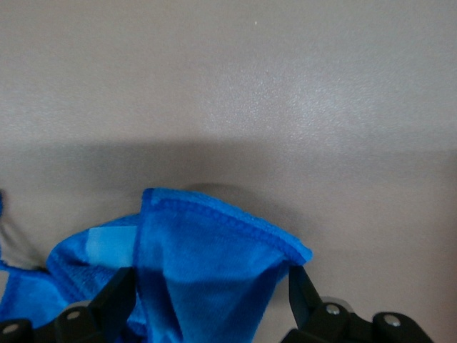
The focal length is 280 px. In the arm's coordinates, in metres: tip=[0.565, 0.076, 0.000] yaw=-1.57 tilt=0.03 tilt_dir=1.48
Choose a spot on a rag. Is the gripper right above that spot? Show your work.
Rag: at (208, 250)
Spot straight below the gripper: (212, 273)
Gap right in the image ≈ 0.000 m
Gap up in the image ≈ 0.023 m
Image right, in the arm's axes = (cos(yaw), sin(yaw)) = (cos(-1.57), sin(-1.57)) = (0.001, -1.000)
Image up, in the arm's axes = (-sin(yaw), cos(yaw)) = (1.000, 0.001)
Move = gap right · image right + gap up · image up = 0.000 · (0.001, -1.000) + 0.023 · (1.000, 0.001) = (0.023, 0.000) m
Target = tip + move = (0.565, 0.076) + (0.023, 0.000) = (0.588, 0.076) m
Length of the move = √(0.023² + 0.000²) = 0.023 m
Lined up (within 0.02 m)? 0.023 ≥ 0.02, so no
